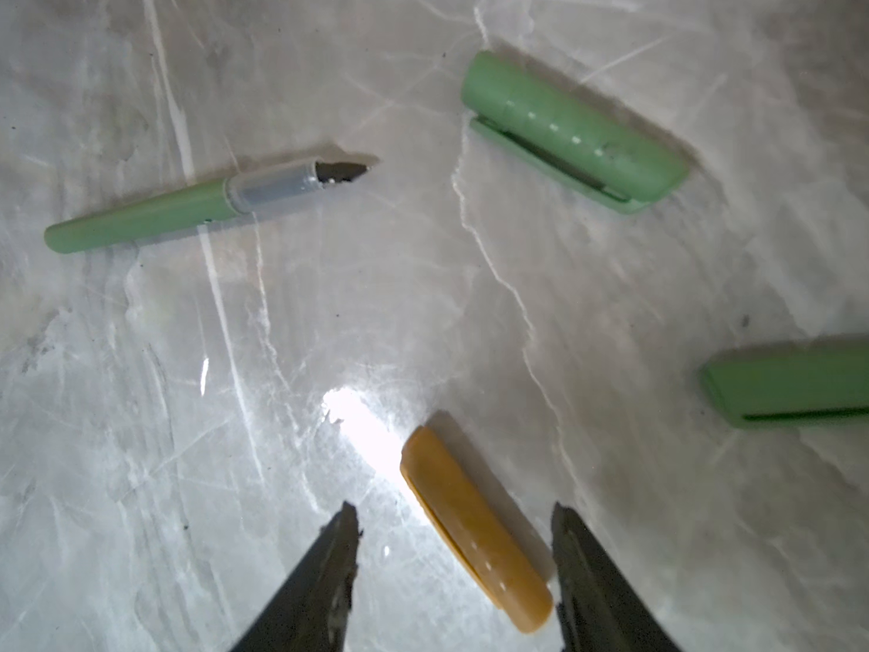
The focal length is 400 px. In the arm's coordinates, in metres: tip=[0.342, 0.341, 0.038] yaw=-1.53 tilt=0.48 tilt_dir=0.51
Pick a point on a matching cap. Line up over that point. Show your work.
Matching cap: at (476, 527)
Where the gripper would land: (459, 497)
Gap right in the picture ≈ 0.005 m
Gap up in the picture ≈ -0.007 m
Picture right, in the arm's axes = (cos(yaw), sin(yaw)) = (cos(-1.53), sin(-1.53)) = (0.041, -0.999)
Picture up, in the arm's axes = (-sin(yaw), cos(yaw)) = (0.999, 0.041)
Move = gap right × picture right + gap up × picture up = 0.005 × (0.041, -0.999) + (-0.007) × (0.999, 0.041) = (-0.007, -0.005) m
New position = tip + move = (0.342, 0.341) + (-0.007, -0.005) = (0.335, 0.336) m
Length of the move = √((-0.007)² + (-0.005)²) = 0.009 m
Lined up already (within 0.02 m)? 0.009 < 0.02, so yes
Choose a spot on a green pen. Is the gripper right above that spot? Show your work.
Green pen: at (193, 207)
Where the gripper would land: (459, 497)
Gap right in the picture ≈ -0.085 m
Gap up in the picture ≈ 0.079 m
Picture right, in the arm's axes = (cos(yaw), sin(yaw)) = (cos(-1.53), sin(-1.53)) = (0.041, -0.999)
Picture up, in the arm's axes = (-sin(yaw), cos(yaw)) = (0.999, 0.041)
Move = gap right × picture right + gap up × picture up = -0.085 × (0.041, -0.999) + 0.079 × (0.999, 0.041) = (0.075, 0.088) m
New position = tip + move = (0.342, 0.341) + (0.075, 0.088) = (0.417, 0.429) m
Length of the move = √(0.075² + 0.088²) = 0.116 m
Lined up (within 0.02 m)? 0.116 ≥ 0.02, so no
